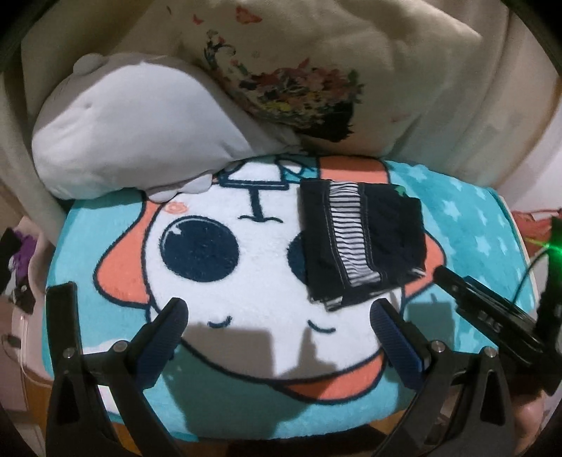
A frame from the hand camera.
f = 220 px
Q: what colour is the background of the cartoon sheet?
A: it's a turquoise blue.
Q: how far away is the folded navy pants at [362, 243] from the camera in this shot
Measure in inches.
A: About 9.3 inches from the camera.
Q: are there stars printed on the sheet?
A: yes, there are pale stars on the right side of the sheet.
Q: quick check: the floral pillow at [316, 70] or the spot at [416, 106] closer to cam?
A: The floral pillow at [316, 70] is nearer the lens.
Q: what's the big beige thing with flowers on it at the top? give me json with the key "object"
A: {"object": "pillow"}
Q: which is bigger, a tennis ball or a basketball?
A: a basketball
